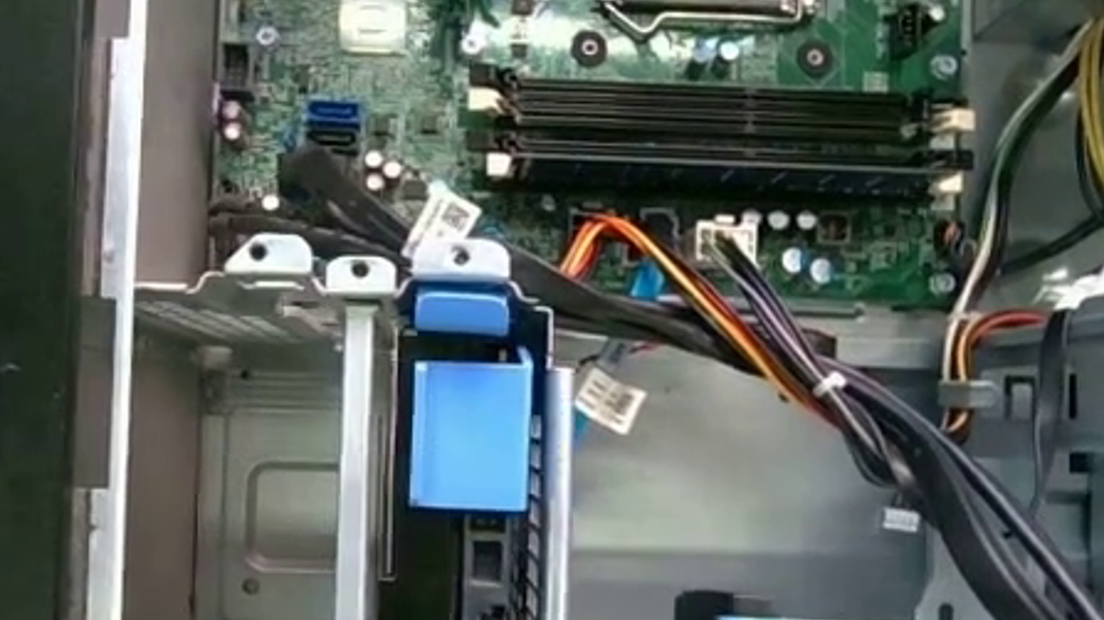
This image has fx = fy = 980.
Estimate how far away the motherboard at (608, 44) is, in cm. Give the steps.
True span: about 24.2 cm
Edges: (223, 44), (961, 44)
Span in pixels = 961 - 223 = 738 px
Depth = focal length * true span / span in pixels = 980 * 24.2 / 738 = 32.1 cm
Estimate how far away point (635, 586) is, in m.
0.330
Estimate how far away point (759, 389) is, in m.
0.334
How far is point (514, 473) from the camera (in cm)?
17.4
